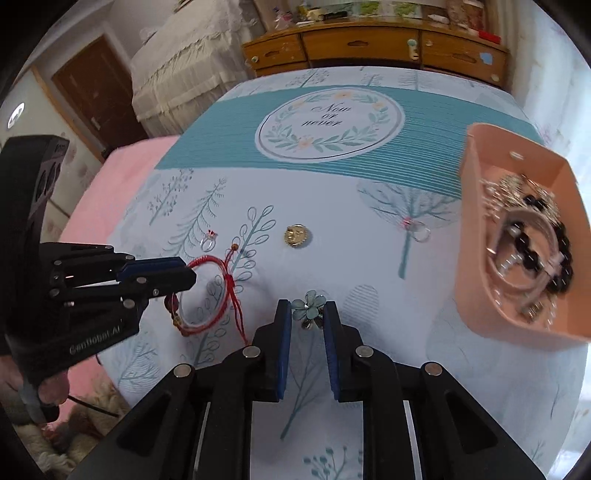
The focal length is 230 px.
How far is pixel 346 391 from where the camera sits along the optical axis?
0.065 metres

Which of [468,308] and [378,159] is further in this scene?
[378,159]

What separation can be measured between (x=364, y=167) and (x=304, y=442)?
9.31 inches

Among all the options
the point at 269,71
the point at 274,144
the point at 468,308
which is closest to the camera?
the point at 468,308

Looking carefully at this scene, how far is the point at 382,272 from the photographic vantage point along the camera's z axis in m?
0.154

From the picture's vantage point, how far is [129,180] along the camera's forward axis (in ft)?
2.379

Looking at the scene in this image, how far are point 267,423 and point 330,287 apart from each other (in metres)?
0.110

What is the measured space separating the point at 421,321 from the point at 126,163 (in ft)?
4.580

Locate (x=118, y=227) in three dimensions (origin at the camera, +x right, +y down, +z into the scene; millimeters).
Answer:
(-342, -49, 308)

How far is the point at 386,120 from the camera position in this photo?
0.233 metres

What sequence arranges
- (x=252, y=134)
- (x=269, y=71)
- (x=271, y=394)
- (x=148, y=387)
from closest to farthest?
1. (x=271, y=394)
2. (x=148, y=387)
3. (x=252, y=134)
4. (x=269, y=71)

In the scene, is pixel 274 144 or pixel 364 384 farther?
pixel 274 144

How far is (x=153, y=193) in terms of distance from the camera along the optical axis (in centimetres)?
30.9

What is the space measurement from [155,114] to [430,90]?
2.045m

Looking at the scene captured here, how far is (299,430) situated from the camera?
117 mm

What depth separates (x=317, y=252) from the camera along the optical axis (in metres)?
0.175

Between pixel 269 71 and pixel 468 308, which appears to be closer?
pixel 468 308

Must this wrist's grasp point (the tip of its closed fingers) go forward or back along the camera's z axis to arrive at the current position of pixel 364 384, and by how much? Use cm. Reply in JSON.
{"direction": "back", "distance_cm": 6.3}

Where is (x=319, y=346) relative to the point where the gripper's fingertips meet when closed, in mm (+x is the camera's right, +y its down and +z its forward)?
(8, 25, 13)

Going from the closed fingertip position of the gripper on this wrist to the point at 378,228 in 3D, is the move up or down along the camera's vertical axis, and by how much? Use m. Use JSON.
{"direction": "up", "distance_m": 0.056}

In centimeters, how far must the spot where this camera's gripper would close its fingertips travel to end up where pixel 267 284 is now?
5.5

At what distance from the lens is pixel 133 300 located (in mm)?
99

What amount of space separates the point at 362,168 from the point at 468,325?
0.165 m

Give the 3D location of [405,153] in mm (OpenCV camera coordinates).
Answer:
(102, -103, 200)

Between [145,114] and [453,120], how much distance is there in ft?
7.558

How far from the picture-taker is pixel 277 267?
0.179 metres

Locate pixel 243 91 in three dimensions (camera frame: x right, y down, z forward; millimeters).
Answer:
(-148, -386, 423)
